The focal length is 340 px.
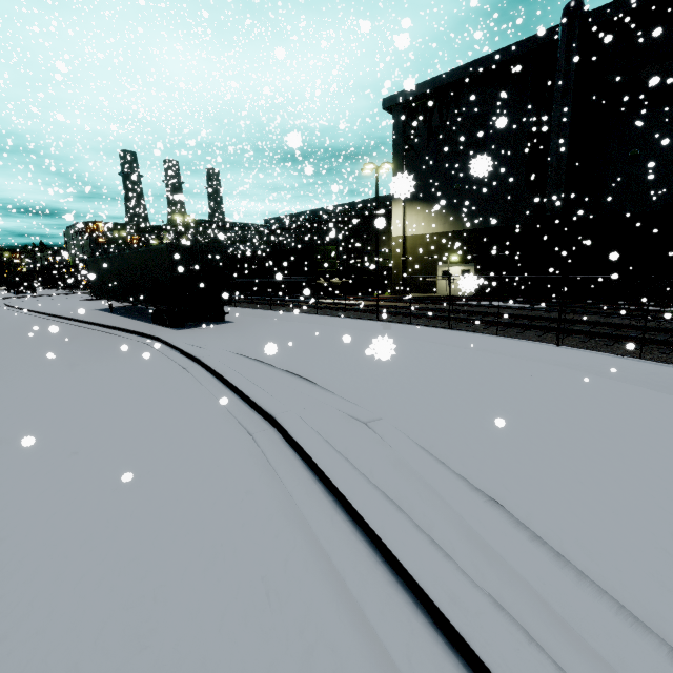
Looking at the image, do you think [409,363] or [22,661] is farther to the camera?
[409,363]

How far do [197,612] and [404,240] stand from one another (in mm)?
29125

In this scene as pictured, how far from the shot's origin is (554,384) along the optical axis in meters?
6.62

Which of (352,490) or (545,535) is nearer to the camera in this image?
(545,535)

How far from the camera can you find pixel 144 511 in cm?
385

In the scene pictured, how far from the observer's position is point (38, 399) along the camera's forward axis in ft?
24.9

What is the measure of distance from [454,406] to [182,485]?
170 inches

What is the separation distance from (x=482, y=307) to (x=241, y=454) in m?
16.9

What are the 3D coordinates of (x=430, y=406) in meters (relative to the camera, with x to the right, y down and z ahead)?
(1.62, 1.20, 5.78)

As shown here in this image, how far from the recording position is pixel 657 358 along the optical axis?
28.3 feet

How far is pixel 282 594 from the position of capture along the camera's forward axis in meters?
2.80

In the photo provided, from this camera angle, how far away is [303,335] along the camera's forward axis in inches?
487

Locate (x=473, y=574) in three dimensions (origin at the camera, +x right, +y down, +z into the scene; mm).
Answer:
(1073, 1862, 2631)

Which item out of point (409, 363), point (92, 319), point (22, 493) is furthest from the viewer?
point (92, 319)

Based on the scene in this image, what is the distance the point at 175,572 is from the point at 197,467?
5.70 ft

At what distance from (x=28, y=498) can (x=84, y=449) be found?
1.16m

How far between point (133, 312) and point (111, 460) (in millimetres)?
20101

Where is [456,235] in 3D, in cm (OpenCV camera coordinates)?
(932, -785, 2605)

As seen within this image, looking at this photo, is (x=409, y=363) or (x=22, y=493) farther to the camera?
(x=409, y=363)

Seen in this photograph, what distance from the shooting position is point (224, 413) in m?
6.41

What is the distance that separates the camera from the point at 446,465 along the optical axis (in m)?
4.05

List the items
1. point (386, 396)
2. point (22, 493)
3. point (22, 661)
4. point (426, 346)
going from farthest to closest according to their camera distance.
point (426, 346), point (386, 396), point (22, 493), point (22, 661)

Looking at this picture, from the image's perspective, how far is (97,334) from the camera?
1578 cm
